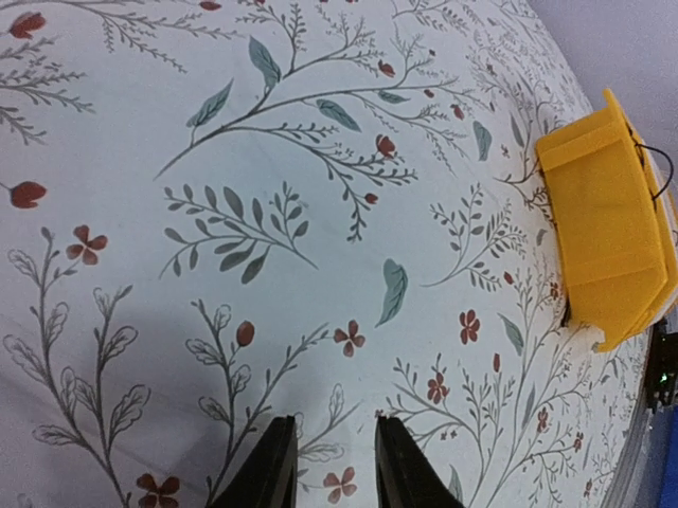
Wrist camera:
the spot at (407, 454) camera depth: 72 mm
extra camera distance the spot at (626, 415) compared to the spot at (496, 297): 99 mm
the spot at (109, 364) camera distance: 84 mm
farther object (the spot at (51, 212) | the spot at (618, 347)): the spot at (618, 347)
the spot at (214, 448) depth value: 93 mm
